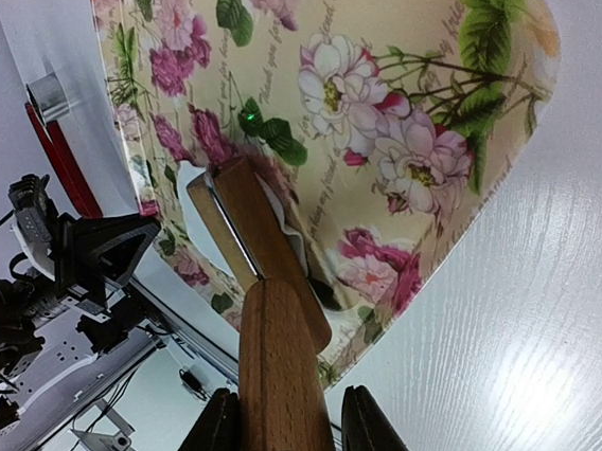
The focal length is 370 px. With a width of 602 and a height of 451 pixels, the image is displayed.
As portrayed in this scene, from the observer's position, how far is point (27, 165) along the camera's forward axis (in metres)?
0.600

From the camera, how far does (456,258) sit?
120 mm

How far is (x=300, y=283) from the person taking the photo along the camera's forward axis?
0.544 ft

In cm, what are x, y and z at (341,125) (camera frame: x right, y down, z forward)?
(1.4, -3.3, 11.7)

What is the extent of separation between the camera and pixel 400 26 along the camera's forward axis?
0.276 feet

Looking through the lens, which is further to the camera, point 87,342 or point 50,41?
point 87,342

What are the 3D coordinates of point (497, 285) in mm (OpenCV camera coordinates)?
(68, 21, 114)

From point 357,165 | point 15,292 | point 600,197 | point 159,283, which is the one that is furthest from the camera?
point 159,283

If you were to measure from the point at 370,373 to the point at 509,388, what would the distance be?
0.323 feet

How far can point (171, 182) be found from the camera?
24.4 centimetres

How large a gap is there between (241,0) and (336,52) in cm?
4.2

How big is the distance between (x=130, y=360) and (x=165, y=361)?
13.0 cm

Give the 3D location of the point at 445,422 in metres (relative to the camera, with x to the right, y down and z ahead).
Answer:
(0.092, 0.126, 0.197)

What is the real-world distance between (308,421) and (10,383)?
16.90 inches

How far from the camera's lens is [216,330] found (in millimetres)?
438

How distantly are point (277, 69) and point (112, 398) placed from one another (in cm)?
104.9

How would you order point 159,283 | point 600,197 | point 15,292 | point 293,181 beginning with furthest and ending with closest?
point 159,283
point 15,292
point 293,181
point 600,197

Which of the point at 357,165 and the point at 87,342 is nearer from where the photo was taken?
the point at 357,165

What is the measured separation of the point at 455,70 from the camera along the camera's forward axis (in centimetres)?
8.2

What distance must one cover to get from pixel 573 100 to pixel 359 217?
0.088 metres

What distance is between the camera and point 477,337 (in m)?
0.135

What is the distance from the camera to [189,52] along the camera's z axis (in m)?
0.145

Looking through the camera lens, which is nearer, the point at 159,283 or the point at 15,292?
the point at 15,292
